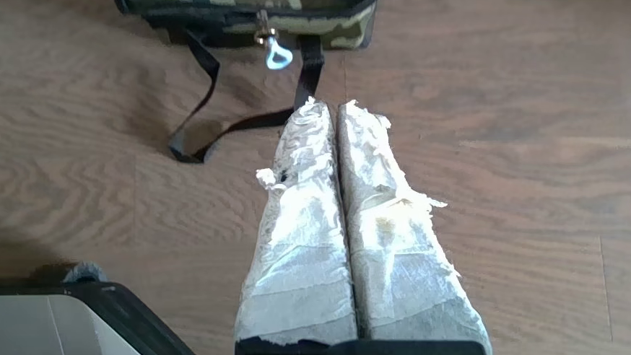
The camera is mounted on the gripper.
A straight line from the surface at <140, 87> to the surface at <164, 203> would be 0.175 m long.
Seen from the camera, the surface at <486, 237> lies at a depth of 0.625 m.
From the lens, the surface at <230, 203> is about 0.642 m away.
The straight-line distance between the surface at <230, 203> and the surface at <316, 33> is 0.260 m.
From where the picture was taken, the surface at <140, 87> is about 0.661 m away.
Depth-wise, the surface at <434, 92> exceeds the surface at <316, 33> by 0.110 m.
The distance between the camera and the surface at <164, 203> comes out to 0.646 m.
